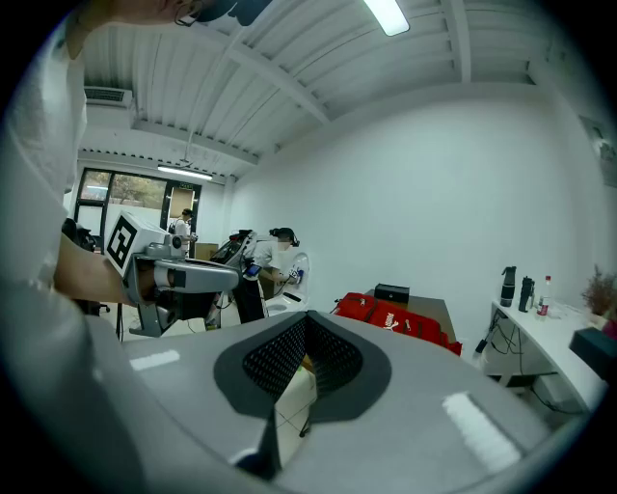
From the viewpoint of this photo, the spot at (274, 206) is 220.0 centimeters away.
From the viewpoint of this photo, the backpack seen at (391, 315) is 47.3 centimeters away.
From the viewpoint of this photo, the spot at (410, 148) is 100.3 centimeters away.
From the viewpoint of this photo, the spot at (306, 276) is 163.4 centimeters away.
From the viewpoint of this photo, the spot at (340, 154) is 146.3 centimeters away.
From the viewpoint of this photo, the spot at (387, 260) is 113.5 centimeters away.
